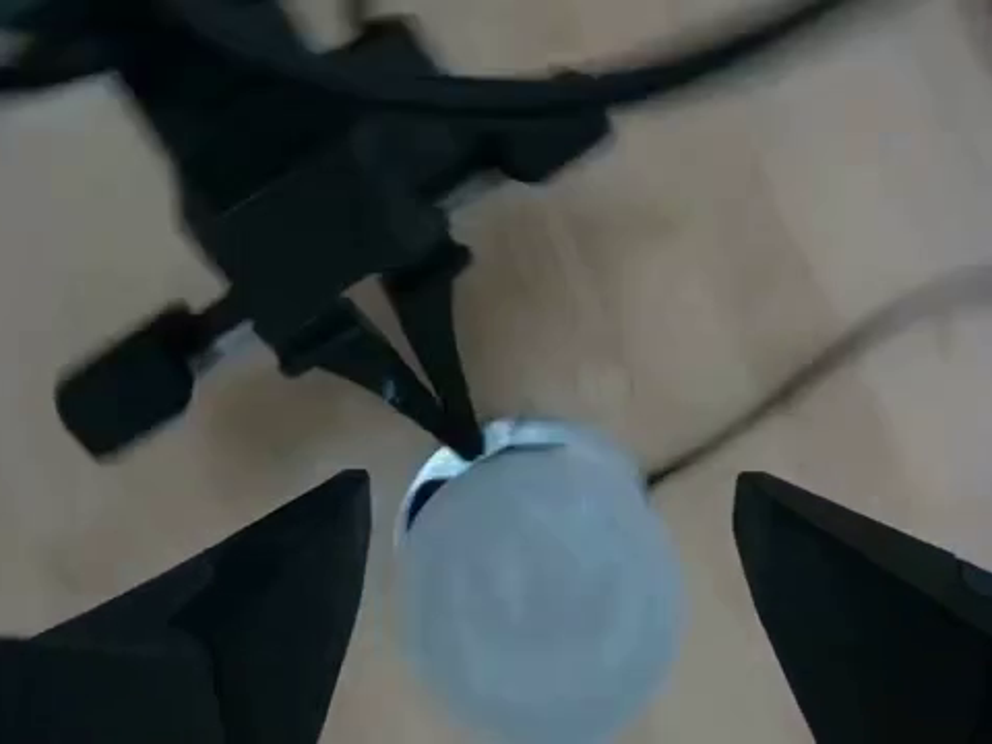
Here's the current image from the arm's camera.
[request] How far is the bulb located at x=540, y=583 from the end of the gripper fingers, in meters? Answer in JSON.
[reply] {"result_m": 0.024}
